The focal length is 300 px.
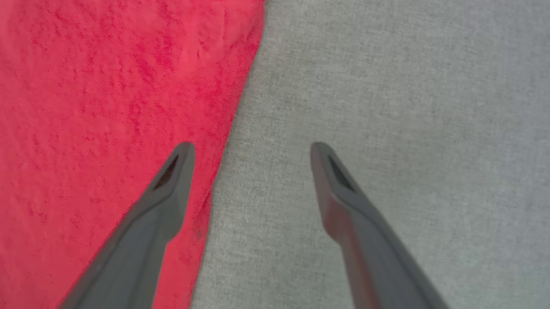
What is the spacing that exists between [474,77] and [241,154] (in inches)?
6.13

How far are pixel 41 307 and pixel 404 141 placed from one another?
244mm

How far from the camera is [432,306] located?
0.206 ft

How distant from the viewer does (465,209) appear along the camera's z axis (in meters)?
0.198

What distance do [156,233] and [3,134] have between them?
152 mm

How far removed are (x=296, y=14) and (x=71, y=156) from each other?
15.7cm

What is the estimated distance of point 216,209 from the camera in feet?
0.567

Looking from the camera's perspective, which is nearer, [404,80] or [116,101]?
[116,101]

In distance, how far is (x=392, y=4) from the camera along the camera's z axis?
18.1 cm

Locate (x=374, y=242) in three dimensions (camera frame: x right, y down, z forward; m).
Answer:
(0.024, 0.021, 0.075)

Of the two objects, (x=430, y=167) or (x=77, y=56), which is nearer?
(x=77, y=56)

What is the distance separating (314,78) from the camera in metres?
0.175

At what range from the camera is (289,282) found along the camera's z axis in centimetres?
18.5

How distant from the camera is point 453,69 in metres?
0.189

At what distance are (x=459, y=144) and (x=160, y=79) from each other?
7.41 inches

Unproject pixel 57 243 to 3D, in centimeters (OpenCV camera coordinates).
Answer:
(-12.8, 5.3, 16.3)

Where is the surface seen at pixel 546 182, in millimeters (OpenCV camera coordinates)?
(181, 18, 206)

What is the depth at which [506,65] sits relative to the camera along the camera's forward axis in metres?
0.195

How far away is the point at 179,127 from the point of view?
164mm

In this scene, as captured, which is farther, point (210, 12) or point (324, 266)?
point (324, 266)

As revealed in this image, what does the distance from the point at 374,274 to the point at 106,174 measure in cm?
15.2
